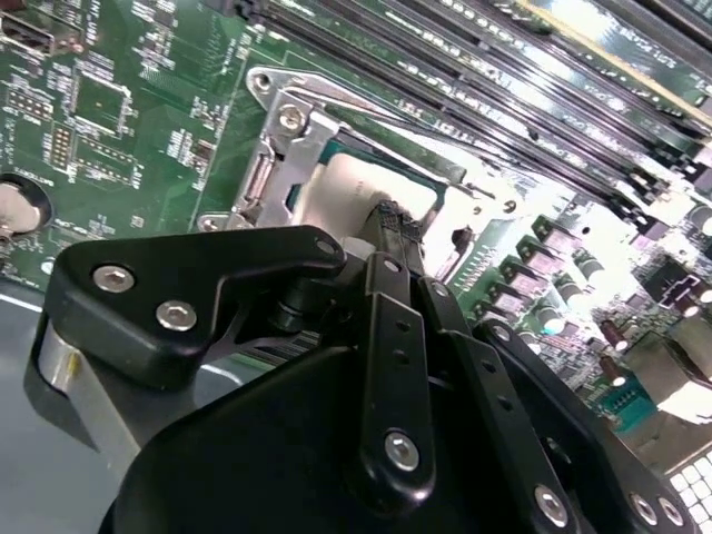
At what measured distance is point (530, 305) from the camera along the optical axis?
0.597 ft

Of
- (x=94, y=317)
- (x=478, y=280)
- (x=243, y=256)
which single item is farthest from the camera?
(x=478, y=280)

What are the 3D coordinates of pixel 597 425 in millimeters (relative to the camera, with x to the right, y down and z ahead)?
(53, 35, 95)

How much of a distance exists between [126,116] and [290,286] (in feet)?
0.293

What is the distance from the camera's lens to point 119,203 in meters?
0.160

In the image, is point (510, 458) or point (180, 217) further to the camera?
point (180, 217)

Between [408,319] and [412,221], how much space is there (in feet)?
0.212

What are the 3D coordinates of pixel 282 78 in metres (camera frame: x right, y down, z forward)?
(-0.022, -0.057, 0.135)

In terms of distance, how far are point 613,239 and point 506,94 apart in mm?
73

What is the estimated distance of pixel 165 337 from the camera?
0.221 ft

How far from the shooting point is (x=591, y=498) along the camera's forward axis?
0.270 feet

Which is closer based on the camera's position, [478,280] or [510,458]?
[510,458]

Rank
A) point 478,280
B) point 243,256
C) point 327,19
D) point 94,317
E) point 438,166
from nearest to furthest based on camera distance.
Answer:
point 94,317 → point 243,256 → point 327,19 → point 438,166 → point 478,280

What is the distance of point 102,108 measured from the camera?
14.2 cm

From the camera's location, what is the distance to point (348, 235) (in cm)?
15.8

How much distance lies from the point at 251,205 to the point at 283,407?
0.098m

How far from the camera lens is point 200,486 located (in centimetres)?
5.3

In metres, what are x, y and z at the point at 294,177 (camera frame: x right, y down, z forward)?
(-0.020, -0.029, 0.146)

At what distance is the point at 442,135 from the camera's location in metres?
0.143

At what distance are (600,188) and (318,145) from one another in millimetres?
98

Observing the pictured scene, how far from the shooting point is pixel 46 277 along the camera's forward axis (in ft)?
0.586

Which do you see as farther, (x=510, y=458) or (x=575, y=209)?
(x=575, y=209)
